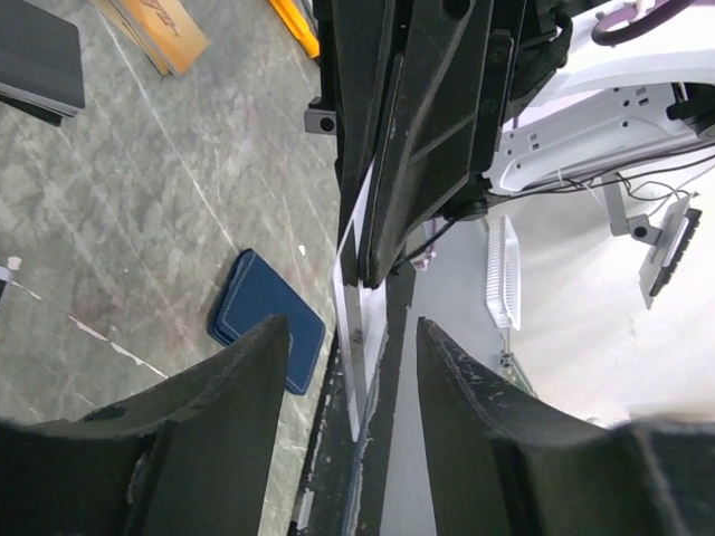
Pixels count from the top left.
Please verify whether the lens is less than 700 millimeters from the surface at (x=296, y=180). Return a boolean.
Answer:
True
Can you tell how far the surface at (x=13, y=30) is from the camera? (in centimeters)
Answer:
25.7 centimeters.
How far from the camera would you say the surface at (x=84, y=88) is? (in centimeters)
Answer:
29.8 centimeters.
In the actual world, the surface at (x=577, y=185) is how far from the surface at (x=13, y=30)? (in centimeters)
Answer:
85.5 centimeters.
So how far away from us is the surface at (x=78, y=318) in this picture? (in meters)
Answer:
0.265 meters.
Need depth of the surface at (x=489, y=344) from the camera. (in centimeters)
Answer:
90.8 centimeters.
